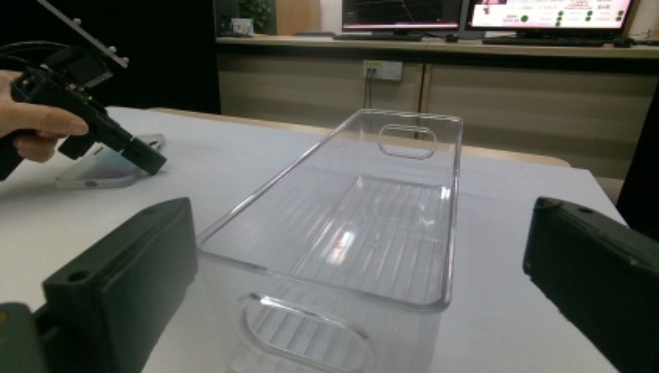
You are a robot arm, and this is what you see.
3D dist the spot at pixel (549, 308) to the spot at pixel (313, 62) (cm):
151.8
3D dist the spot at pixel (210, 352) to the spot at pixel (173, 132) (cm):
41.3
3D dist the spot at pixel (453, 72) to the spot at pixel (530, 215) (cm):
126.7
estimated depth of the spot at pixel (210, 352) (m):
0.177
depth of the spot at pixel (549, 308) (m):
0.201
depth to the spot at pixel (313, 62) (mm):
1561
